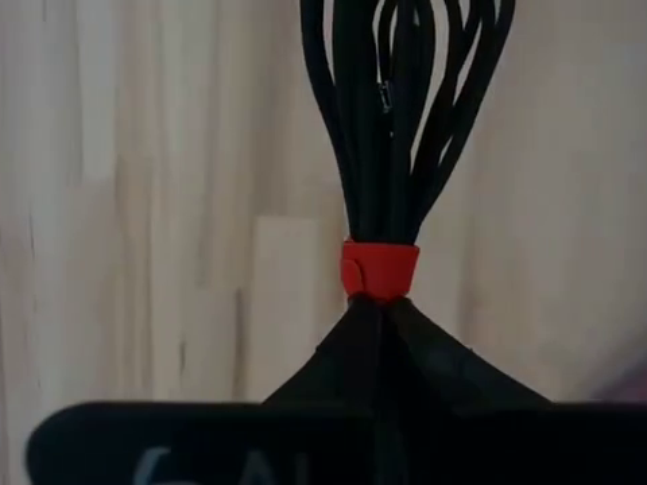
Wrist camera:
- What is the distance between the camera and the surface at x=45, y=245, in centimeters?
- 28.4 centimeters
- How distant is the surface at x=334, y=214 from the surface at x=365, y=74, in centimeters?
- 15.8 centimeters
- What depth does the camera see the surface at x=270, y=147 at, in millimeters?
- 262 millimeters
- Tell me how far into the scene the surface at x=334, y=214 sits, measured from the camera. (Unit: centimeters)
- 26.3 centimeters
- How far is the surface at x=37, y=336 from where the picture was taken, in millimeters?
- 293 millimeters
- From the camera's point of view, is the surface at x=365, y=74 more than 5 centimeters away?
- yes
